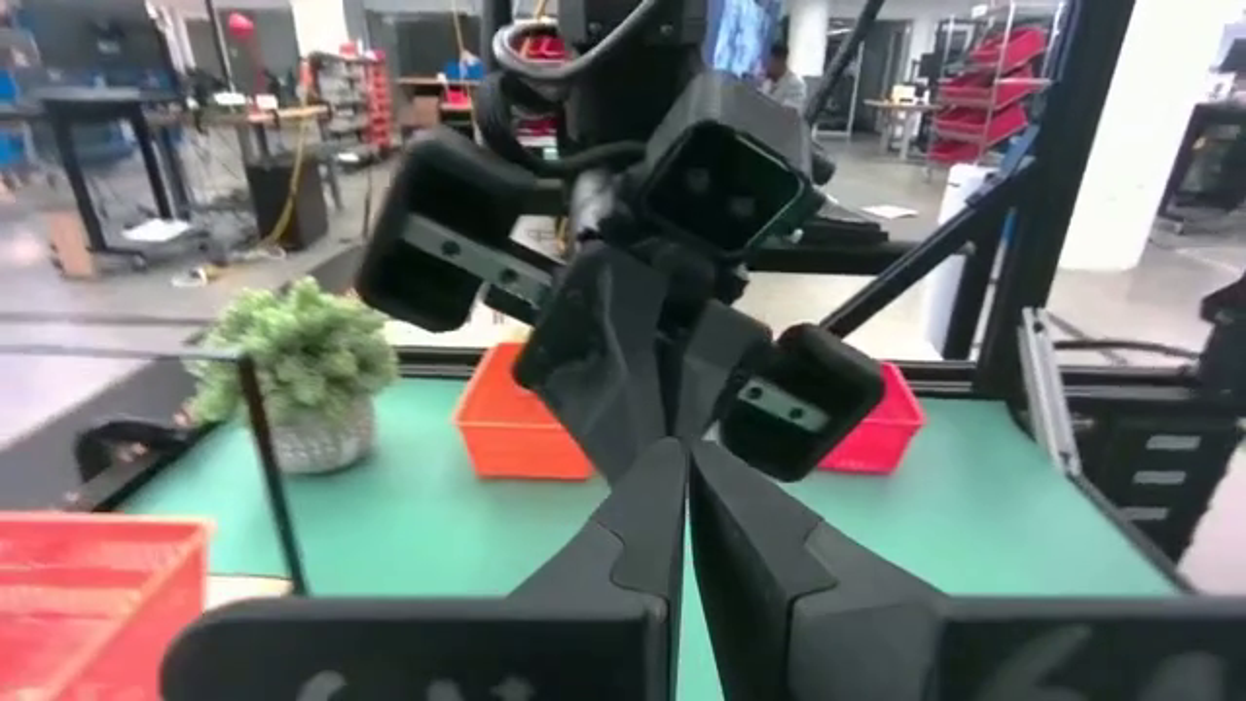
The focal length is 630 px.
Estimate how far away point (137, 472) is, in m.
0.476
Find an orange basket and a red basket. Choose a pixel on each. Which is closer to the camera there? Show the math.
Orange basket: pixel (102, 573), depth ≈ 30.2 cm
Red basket: pixel (871, 448), depth ≈ 49.6 cm
Depths: 30.2 < 49.6
Closer: orange basket
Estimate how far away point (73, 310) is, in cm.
280.2
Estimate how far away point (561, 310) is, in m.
0.201
